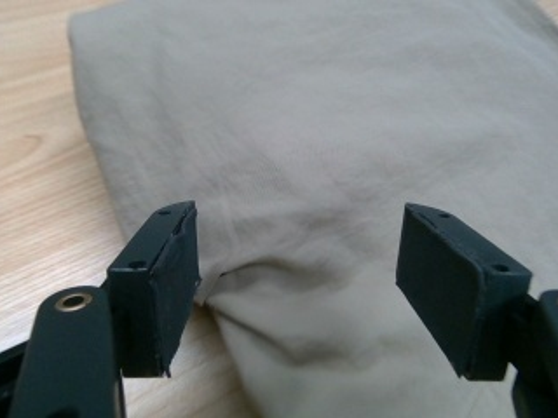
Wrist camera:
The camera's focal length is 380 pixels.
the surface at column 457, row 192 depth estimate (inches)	6.5
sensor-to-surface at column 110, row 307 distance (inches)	2.6
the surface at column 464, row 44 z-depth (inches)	7.7
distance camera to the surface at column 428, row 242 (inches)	3.4
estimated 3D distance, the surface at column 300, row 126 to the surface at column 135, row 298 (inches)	3.8
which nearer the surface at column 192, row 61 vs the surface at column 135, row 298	surface at column 135, row 298
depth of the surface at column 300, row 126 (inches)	5.7
